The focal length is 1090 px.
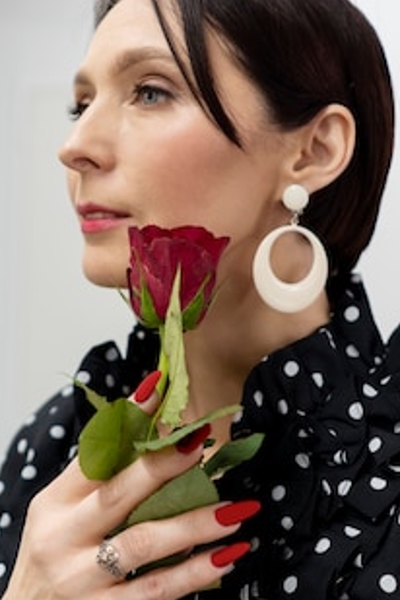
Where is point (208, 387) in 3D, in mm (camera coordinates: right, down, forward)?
(7, 72, 907)

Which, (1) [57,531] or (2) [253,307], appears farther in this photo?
(2) [253,307]

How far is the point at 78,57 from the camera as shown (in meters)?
5.42

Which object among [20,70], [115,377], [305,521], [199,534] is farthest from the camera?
[20,70]

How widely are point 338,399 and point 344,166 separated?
18 cm

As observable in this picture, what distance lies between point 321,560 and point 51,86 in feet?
16.0

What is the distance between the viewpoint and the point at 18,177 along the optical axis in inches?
217

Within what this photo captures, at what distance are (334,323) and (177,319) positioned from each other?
1.04 feet

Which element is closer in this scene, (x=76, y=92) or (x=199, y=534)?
(x=199, y=534)

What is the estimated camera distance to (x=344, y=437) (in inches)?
31.8

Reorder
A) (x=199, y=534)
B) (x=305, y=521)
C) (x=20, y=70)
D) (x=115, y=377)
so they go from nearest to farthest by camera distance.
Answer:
(x=199, y=534), (x=305, y=521), (x=115, y=377), (x=20, y=70)

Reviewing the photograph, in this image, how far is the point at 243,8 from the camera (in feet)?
2.62

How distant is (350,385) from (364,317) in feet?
0.23

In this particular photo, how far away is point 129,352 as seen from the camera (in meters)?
0.95

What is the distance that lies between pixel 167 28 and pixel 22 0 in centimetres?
492

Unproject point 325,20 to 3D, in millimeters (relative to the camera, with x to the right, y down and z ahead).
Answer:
(93, -209, 824)

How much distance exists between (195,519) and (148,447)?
0.22 ft

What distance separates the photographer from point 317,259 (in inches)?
30.0

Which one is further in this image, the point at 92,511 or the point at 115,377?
the point at 115,377

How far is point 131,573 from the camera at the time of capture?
26.9 inches

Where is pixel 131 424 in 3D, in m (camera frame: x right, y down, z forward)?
(-0.04, 0.07, 0.61)

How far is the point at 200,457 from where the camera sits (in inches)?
24.8

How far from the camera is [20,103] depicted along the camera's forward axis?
5486 millimetres
